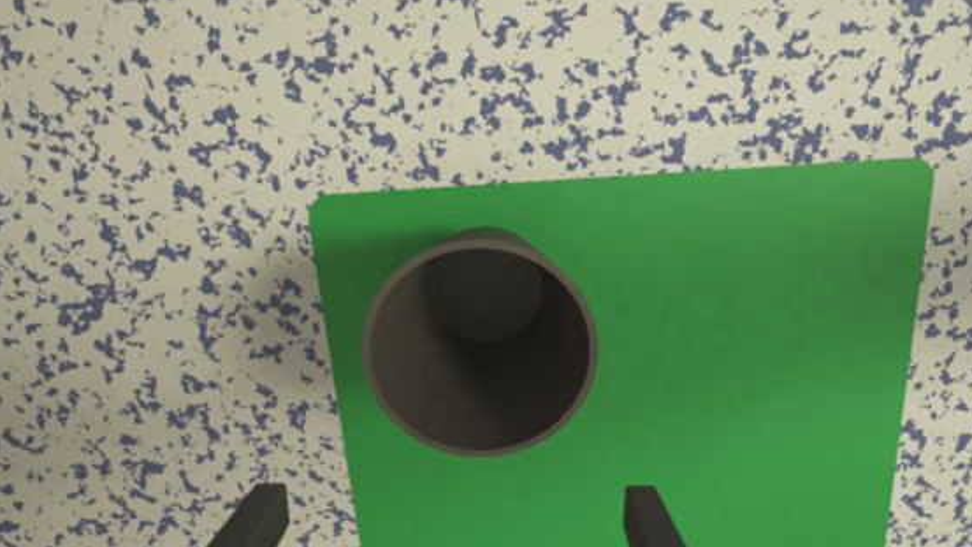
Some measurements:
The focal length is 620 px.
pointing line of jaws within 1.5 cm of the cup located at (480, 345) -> No.
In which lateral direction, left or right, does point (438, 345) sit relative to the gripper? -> Left.
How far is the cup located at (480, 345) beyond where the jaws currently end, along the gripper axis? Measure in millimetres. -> 157 mm.
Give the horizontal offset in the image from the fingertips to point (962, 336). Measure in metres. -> Right 0.235 m.
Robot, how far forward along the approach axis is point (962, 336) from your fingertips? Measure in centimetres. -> 16.6 cm.
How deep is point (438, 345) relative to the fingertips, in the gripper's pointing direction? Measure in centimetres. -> 14.2 cm.
